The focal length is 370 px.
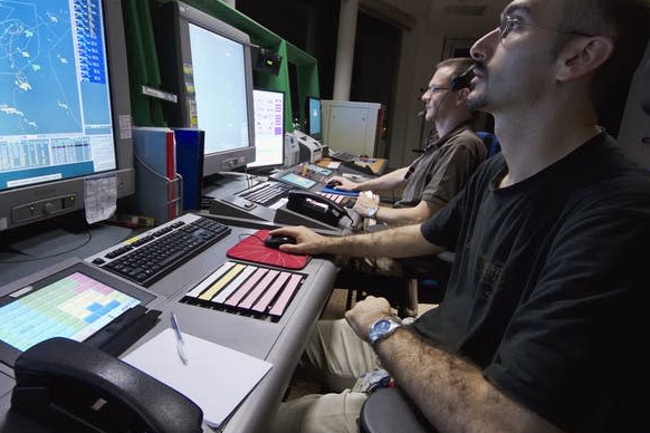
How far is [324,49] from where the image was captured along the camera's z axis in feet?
18.3

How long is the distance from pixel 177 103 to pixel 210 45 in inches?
12.5

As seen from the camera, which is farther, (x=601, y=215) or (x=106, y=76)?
(x=106, y=76)

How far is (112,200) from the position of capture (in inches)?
37.2

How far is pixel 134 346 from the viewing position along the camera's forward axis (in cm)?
55

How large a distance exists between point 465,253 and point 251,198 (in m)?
0.77

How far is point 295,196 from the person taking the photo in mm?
1260

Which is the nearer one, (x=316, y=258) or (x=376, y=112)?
(x=316, y=258)

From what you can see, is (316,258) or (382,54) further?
(382,54)

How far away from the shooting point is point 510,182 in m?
0.94

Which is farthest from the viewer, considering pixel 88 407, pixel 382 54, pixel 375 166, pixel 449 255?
pixel 382 54

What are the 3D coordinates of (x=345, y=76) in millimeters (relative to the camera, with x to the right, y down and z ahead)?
(303, -2161, 5572)

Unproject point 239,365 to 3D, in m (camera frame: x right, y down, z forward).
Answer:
(-0.13, 0.21, 0.54)

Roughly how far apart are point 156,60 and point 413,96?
22.1ft

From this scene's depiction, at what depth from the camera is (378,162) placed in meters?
3.65

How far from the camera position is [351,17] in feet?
17.3

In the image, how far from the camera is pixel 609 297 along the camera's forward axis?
56 centimetres

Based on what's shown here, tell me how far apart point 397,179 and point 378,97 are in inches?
199

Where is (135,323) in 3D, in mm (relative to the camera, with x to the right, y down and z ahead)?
(-303, 169, 579)

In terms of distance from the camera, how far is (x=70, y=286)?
0.61m

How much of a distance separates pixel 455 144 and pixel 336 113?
242 centimetres

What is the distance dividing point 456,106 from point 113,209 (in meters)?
1.81

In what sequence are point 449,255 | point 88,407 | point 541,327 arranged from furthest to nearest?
point 449,255 > point 541,327 > point 88,407
